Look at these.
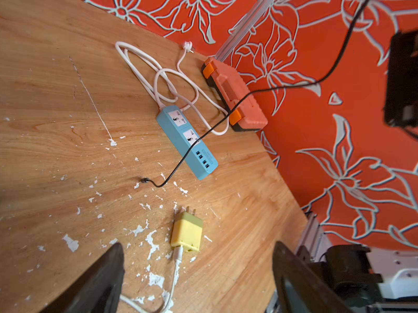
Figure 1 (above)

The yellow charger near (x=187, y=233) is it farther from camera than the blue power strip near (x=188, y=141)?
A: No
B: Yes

A

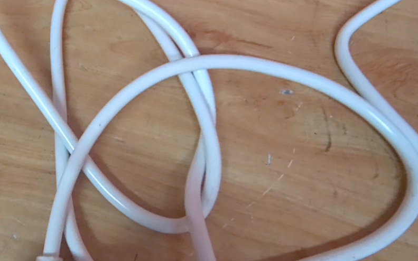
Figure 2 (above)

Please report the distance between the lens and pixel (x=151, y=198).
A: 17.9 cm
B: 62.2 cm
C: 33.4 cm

A

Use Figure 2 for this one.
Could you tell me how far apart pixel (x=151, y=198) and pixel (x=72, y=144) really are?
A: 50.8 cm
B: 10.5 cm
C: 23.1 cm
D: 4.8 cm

D

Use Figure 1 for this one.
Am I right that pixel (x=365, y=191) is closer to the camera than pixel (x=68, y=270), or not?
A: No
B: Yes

A

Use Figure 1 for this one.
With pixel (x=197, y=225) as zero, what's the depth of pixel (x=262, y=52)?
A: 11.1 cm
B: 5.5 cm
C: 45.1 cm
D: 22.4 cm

C

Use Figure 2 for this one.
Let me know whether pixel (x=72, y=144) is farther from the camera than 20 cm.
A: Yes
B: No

B

